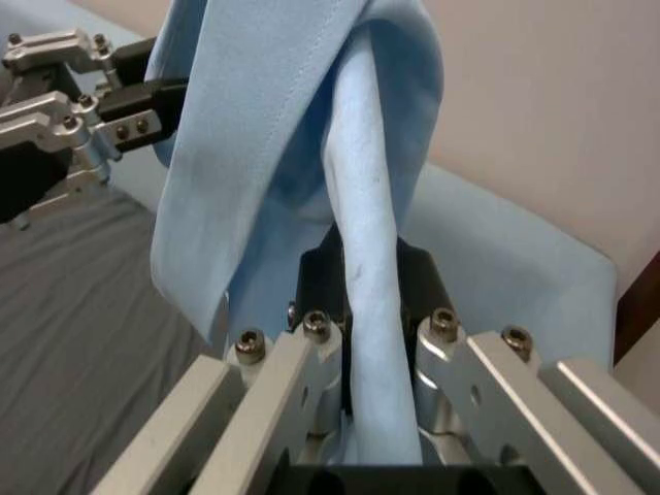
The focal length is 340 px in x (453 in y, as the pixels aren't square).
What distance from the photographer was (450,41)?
1.884 feet

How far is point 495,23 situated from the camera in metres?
0.533

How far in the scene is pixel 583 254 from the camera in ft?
1.969

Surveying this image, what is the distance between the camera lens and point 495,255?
0.622 meters

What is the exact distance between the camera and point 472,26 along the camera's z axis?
1.801 feet
